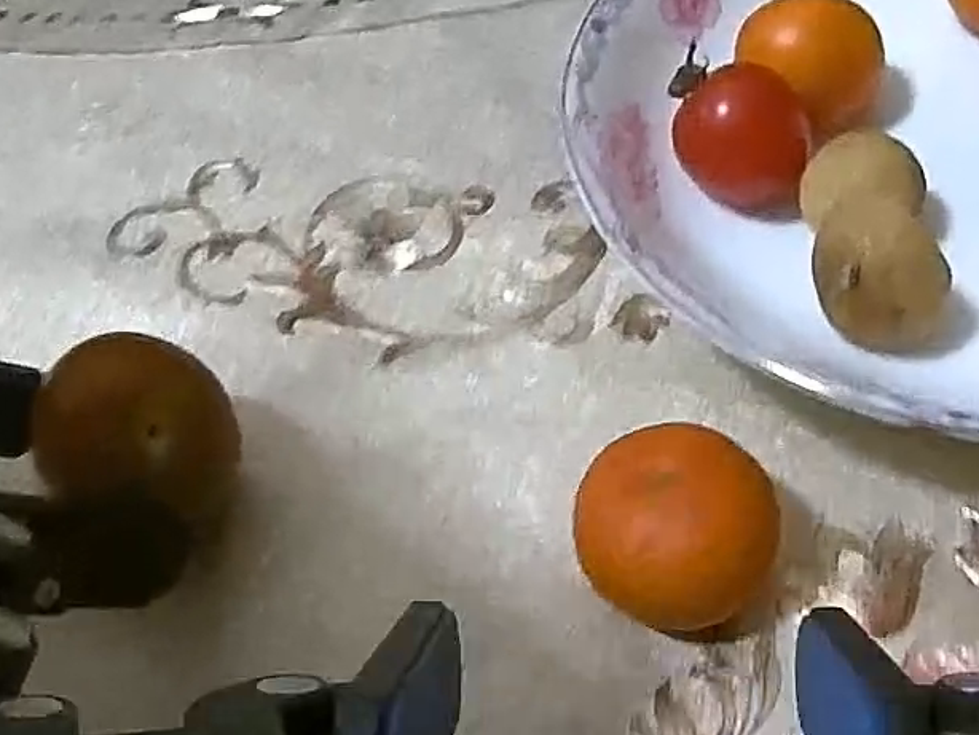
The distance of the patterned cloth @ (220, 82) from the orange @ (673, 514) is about 193 mm.
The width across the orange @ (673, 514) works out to 34 mm.
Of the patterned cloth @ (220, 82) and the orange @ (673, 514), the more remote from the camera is the patterned cloth.
